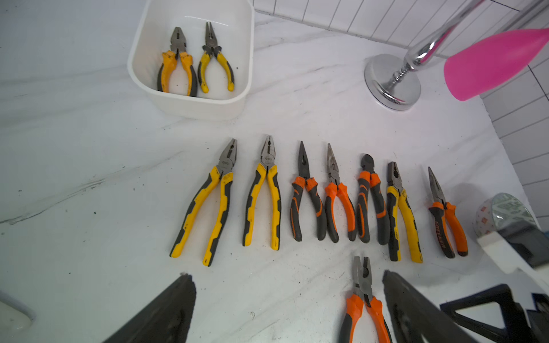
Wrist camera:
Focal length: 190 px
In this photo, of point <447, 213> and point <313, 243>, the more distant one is point <447, 213>.
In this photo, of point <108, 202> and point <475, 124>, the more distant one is point <475, 124>.
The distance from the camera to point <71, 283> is 219 mm.
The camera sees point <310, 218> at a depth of 321 mm.
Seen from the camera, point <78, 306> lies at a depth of 215 mm.
